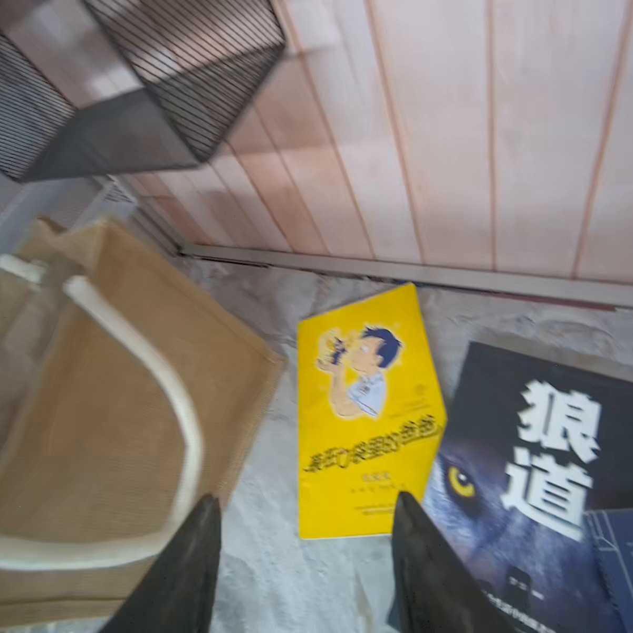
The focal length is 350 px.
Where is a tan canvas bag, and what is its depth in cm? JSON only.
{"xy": [84, 410], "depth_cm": 23.4}
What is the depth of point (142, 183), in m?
0.578
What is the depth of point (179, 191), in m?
0.550
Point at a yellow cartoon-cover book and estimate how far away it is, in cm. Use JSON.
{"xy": [368, 392], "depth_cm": 35.5}
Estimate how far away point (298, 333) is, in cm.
43.1
